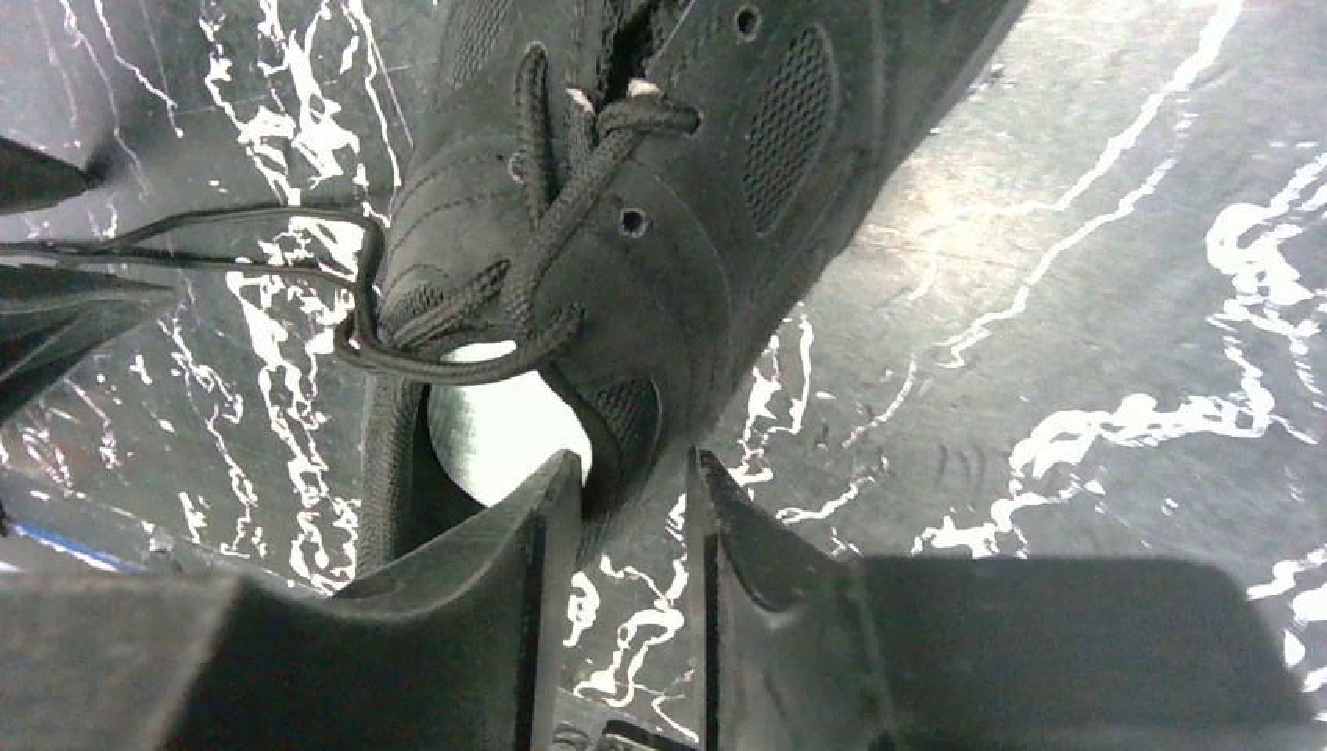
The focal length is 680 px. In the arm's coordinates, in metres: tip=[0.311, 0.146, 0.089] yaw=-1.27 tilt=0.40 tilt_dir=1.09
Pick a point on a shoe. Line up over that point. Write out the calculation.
Shoe: at (632, 202)
Where the gripper would land: (628, 462)
Gap right in the image ≈ 0.009 m
Gap up in the image ≈ 0.066 m
Image right, in the arm's axes = (cos(yaw), sin(yaw)) = (cos(-1.27), sin(-1.27)) = (0.296, -0.955)
Image up, in the arm's axes = (-sin(yaw), cos(yaw)) = (0.955, 0.296)
Move = gap right * image right + gap up * image up = 0.009 * (0.296, -0.955) + 0.066 * (0.955, 0.296) = (0.066, 0.011) m
New position = tip + move = (0.311, 0.146) + (0.066, 0.011) = (0.377, 0.157) m
Distance to move = sqrt(0.066^2 + 0.011^2) = 0.067 m
Lined up to begin with (within 0.02 m)? 0.067 >= 0.02, so no
